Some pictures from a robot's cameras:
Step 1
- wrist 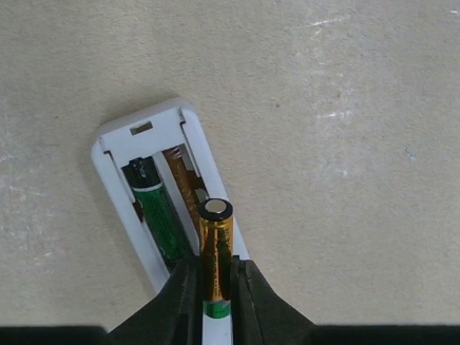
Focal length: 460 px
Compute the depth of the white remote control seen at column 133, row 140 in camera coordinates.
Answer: 0.142 meters.
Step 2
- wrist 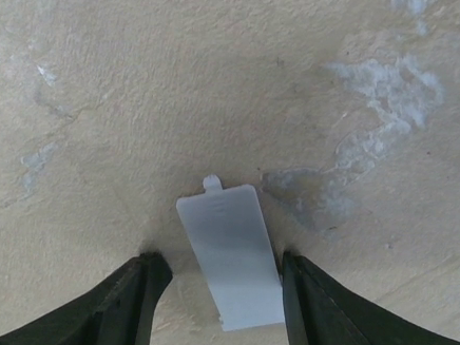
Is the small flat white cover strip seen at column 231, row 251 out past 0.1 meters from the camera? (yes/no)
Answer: Yes.
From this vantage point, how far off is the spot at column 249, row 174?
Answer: 0.131 meters.
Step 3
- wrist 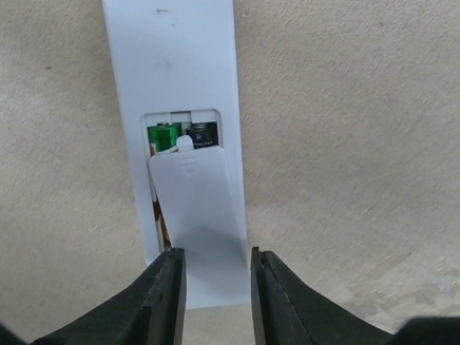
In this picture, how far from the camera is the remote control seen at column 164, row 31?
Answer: 0.122 meters.
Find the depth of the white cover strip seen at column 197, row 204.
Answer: 0.142 meters.
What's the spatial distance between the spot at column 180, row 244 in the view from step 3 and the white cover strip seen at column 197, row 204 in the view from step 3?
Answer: 0.017 meters.
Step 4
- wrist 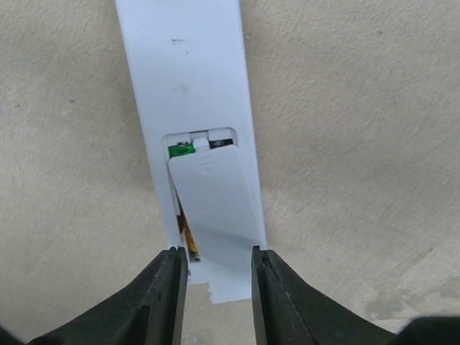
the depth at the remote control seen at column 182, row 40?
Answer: 0.133 meters.
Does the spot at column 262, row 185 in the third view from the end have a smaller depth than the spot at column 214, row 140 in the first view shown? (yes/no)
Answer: Yes.
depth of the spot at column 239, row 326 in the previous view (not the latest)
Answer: 0.198 meters.
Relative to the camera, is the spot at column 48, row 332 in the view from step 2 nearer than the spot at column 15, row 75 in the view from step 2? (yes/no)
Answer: Yes.
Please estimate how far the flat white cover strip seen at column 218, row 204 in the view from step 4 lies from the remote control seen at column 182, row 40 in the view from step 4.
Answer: 0.053 meters.
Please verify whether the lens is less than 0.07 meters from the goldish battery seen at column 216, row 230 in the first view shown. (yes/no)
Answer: No.
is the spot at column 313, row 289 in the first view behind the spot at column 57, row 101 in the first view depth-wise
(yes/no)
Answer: Yes.
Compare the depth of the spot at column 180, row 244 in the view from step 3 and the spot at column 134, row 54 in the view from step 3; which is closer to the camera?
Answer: The spot at column 134, row 54 in the view from step 3.
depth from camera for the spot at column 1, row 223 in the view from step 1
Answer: 0.161 meters.
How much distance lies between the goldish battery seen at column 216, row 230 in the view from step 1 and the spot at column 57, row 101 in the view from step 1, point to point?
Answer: 0.069 meters.
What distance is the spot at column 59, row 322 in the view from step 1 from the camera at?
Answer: 0.179 meters.
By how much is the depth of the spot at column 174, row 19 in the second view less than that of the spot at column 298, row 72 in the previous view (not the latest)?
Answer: 0.045 meters.
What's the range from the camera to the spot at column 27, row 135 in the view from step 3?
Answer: 0.158 meters.
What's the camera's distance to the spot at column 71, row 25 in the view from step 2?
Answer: 0.108 meters.
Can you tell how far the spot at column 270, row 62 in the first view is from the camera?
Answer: 0.161 meters.
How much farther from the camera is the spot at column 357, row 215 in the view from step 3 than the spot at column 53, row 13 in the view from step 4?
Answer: 0.026 meters.
